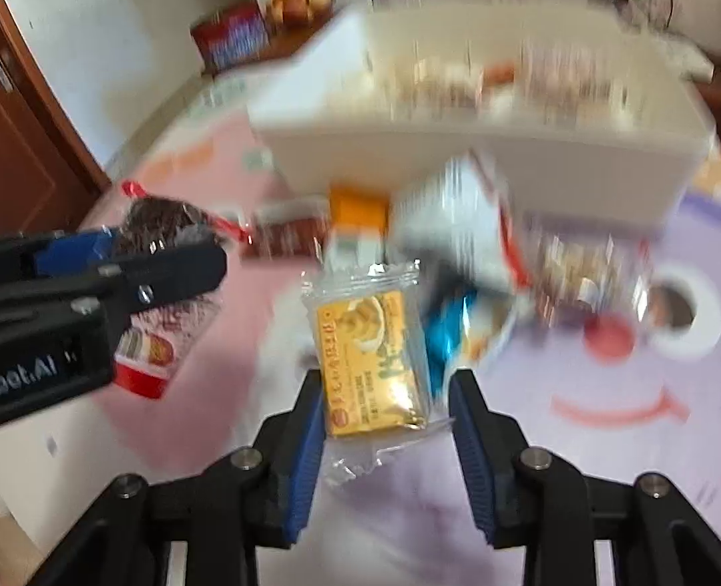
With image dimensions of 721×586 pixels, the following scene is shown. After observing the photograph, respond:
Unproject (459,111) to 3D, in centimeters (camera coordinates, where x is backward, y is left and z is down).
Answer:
(-33.1, -8.7, -16.1)

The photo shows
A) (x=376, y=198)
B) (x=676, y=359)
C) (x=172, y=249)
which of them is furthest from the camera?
(x=376, y=198)

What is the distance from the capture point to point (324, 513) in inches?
7.60

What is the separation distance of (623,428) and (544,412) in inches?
1.83

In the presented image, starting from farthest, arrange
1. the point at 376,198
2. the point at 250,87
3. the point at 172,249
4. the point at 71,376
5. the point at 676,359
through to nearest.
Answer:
the point at 250,87, the point at 376,198, the point at 676,359, the point at 172,249, the point at 71,376

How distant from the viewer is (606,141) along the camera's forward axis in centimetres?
18.1

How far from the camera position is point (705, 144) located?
0.513 feet

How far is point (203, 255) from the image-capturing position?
0.13 metres

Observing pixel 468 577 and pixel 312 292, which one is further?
pixel 468 577

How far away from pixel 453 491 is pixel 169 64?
271.0 centimetres

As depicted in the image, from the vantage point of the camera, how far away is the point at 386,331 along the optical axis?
0.12 metres

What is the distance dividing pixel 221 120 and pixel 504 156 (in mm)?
393

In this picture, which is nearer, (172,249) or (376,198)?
(172,249)

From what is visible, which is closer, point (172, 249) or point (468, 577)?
point (172, 249)

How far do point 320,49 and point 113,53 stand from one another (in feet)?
7.14

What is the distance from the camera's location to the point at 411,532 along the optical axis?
0.18m

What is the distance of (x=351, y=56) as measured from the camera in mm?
383

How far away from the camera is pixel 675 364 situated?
183 millimetres

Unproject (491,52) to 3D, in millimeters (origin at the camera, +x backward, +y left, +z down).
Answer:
(-367, -138, -258)

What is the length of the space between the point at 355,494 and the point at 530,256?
155mm

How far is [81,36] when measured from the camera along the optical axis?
4.685ft

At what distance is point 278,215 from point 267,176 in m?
0.07

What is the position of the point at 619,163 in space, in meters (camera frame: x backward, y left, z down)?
(-0.190, -0.146, -0.073)
